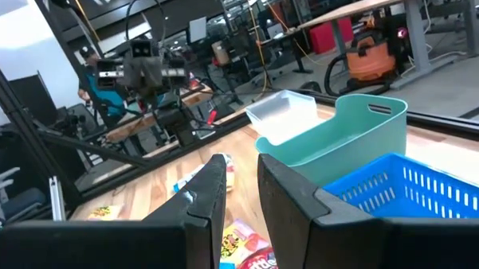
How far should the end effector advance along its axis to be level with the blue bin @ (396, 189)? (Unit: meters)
0.160 meters

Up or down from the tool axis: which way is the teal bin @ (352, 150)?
down

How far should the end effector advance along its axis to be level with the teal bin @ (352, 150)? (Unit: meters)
0.194 meters

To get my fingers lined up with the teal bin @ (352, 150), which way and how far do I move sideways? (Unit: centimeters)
right: 15.0 centimeters

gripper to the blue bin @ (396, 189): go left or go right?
right

